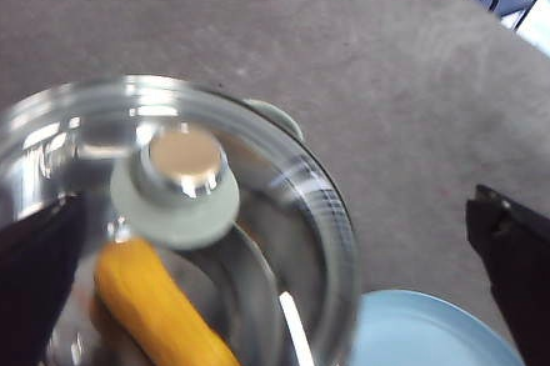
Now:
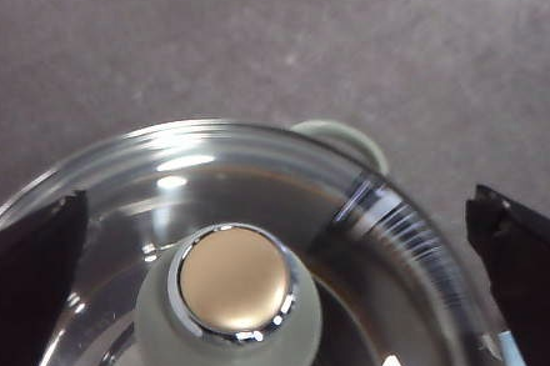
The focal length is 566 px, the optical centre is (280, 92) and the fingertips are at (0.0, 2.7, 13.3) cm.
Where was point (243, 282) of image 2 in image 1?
[191, 162]
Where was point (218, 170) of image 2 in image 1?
[178, 120]
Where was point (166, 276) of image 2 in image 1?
[140, 152]
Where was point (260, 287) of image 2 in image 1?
[202, 166]
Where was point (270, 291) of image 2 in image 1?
[207, 169]
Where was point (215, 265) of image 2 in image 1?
[174, 151]
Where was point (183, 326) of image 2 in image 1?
[148, 180]
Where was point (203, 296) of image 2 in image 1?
[164, 163]
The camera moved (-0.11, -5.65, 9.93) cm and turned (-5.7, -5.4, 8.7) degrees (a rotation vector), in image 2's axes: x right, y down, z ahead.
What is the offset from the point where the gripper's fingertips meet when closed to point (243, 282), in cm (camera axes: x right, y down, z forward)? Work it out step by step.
Same point in image 1: (191, 162)
Lens distortion: small
Without the rotation = (191, 162) rotated by (5.7, 5.4, -8.7) degrees = (253, 114)
Disparity in y = 114 - 282 = -168 px
Pixels from centre = 114 - 92 = 22 px
Depth = (focal length × move down - pixels from centre × move ahead) / disparity = (566 × (-5.65) - 22 × 9.93) / (-168) = (-3197.9 - 218.46) / (-168) = -3416.36 / (-168) = 20.3 cm
Right of the camera = (x - centre x) × depth / focal length = (243 - 280) × 20.3 / 566 = -1.3 cm
Down from the camera = (y - centre y) × depth / focal length = (282 - 92) × 20.3 / 566 = 6.8 cm
From the fingertips = (right, down, depth) - fingertips = (-1.3, 6.8, 20.3) - (0.0, 2.7, 13.3) = (-1.3, 4.1, 7.0) cm
Between the fingers? no
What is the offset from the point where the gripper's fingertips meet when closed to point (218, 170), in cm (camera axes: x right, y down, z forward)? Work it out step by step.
Same point in image 1: (178, 120)
Lens distortion: small
Without the rotation = (178, 120) rotated by (5.7, 5.4, -8.7) degrees = (233, 75)
Disparity in y = 75 - 170 = -95 px
Pixels from centre = 75 - 92 = -17 px
Depth = (focal length × move down - pixels from centre × move ahead) / disparity = (566 × (-5.65) - (-17) × 9.93) / (-95) = (-3197.9 - (-168.81)) / (-95) = -3029.09 / (-95) = 31.9 cm
Right of the camera = (x - centre x) × depth / focal length = (218 - 280) × 31.9 / 566 = -3.5 cm
Down from the camera = (y - centre y) × depth / focal length = (170 - 92) × 31.9 / 566 = 4.4 cm
From the fingertips = (right, down, depth) - fingertips = (-3.5, 4.4, 31.9) - (0.0, 2.7, 13.3) = (-3.5, 1.7, 18.6) cm
Between the fingers? no
